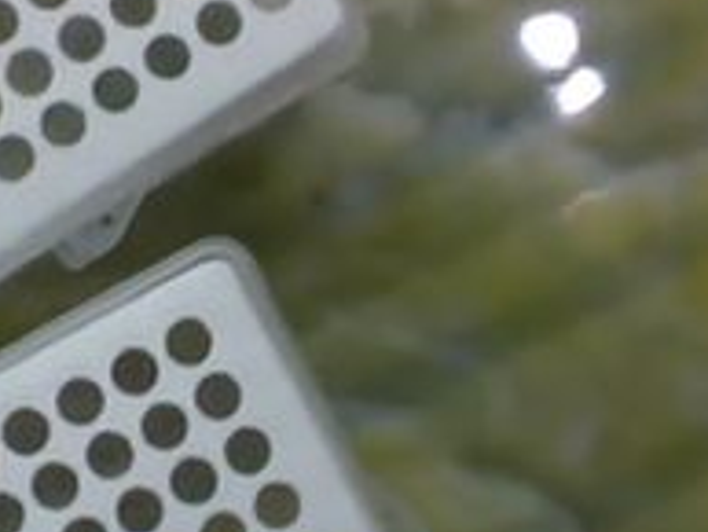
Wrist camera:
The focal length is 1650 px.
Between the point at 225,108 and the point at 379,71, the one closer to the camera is the point at 225,108.
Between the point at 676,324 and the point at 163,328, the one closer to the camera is the point at 163,328.
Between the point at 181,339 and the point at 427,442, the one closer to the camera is the point at 181,339.
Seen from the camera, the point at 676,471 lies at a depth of 35 centimeters.
